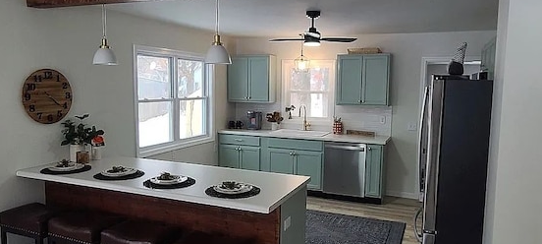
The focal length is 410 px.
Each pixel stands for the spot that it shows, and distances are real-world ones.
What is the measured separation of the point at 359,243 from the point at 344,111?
2.37 meters

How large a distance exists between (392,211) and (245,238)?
2.96 meters

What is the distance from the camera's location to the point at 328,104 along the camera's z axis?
20.2 ft

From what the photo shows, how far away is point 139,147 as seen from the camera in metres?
4.73

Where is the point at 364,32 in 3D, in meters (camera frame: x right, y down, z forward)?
(1.29, -1.22, 5.59)

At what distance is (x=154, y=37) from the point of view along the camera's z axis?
4802mm

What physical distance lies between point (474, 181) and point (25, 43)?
3565mm

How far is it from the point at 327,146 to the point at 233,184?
115 inches

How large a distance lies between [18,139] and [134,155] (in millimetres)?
1431

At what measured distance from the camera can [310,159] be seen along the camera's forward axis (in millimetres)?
5681

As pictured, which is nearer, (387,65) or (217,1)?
(217,1)

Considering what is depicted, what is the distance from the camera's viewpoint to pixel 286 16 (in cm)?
428

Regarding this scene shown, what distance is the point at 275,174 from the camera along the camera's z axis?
332cm

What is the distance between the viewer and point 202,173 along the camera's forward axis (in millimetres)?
3353

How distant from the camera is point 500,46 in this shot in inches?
88.4

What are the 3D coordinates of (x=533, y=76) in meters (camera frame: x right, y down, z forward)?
(1.24, -0.22, 1.92)

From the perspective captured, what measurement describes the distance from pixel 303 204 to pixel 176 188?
40.3 inches

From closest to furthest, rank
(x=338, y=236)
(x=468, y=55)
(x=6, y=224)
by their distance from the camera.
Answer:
(x=6, y=224) < (x=338, y=236) < (x=468, y=55)

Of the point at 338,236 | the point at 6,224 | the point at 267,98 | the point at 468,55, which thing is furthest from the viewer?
the point at 267,98

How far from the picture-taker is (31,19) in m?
3.35

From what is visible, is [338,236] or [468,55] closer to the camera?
[338,236]

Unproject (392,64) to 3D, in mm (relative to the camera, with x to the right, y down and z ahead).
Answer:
(1686, -798, 5655)

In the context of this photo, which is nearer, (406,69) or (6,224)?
(6,224)
